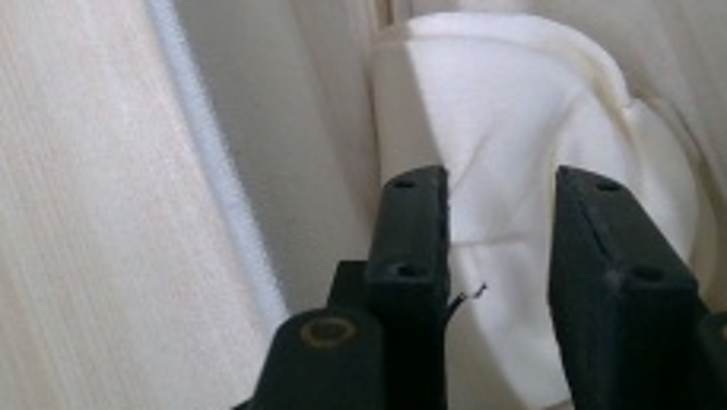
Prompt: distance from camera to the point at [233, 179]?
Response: About 10.0 centimetres from the camera.

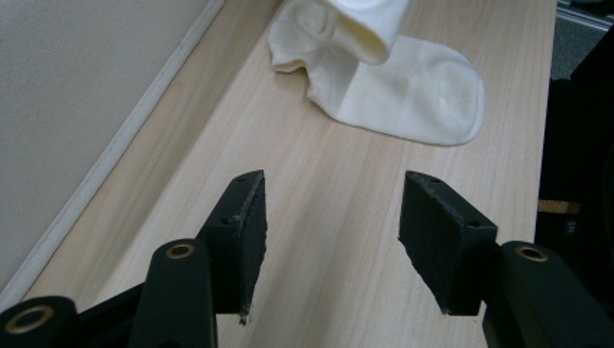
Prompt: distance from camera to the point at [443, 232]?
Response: About 7.8 centimetres from the camera.

